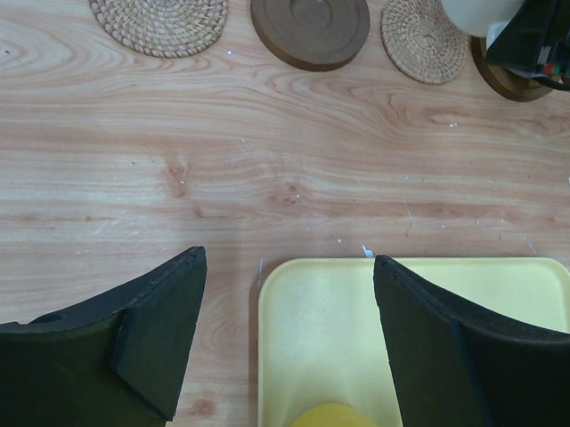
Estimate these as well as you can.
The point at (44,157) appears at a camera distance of 24.5 cm.
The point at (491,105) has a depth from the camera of 35.6 cm.
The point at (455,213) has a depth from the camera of 32.5 cm.
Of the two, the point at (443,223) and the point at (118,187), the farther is the point at (443,223).
